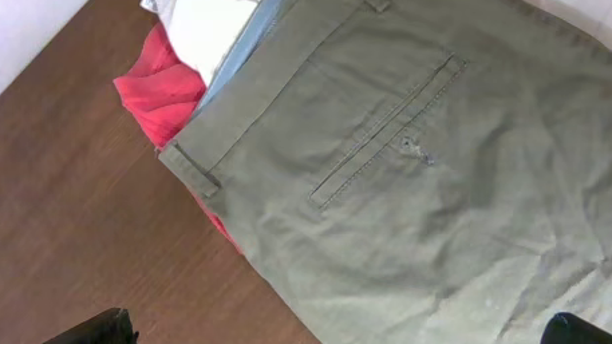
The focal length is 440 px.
Input: Tell me if point column 427, row 167 is nearer to the camera than 100 mm. (Y/N)
Output: N
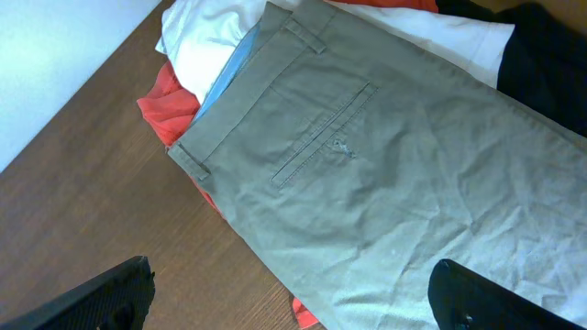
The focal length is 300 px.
Input: Tell me if point column 362, row 43 is nearer to the camera than 100 mm. (Y/N)
Output: N
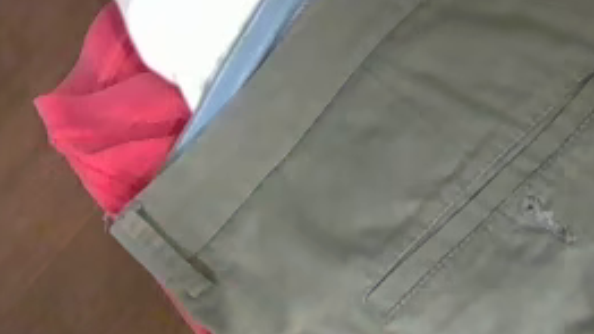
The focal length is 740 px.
Input: Tell me if point column 547, row 246 is nearer to the camera than 100 mm. (Y/N)
Output: N
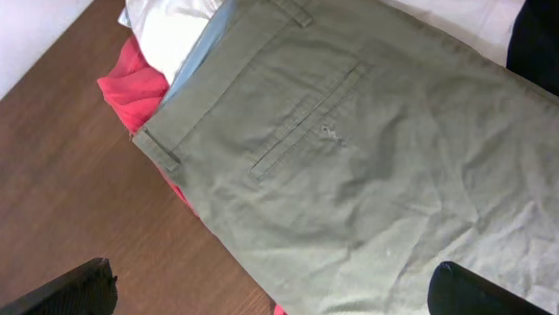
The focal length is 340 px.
Input: Tell me if point column 258, row 313 is nearer to the camera than 600 mm. (Y/N)
Output: Y
